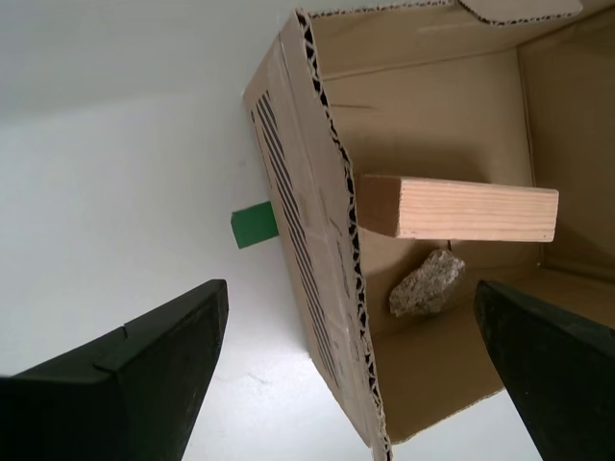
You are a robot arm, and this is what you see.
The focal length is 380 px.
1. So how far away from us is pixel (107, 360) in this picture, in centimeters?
Roughly 6.1 cm.
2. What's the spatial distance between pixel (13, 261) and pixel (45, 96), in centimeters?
Roughly 9.9 cm.
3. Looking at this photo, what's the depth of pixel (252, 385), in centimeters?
Roughly 27.6 cm.
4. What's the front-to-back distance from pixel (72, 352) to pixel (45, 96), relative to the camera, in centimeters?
Roughly 15.3 cm.
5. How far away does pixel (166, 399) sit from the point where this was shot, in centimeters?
Roughly 7.3 cm.
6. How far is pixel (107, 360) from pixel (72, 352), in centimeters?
Roughly 0.8 cm.
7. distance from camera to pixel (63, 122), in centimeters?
Roughly 22.1 cm.
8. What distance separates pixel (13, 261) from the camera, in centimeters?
Roughly 22.1 cm.
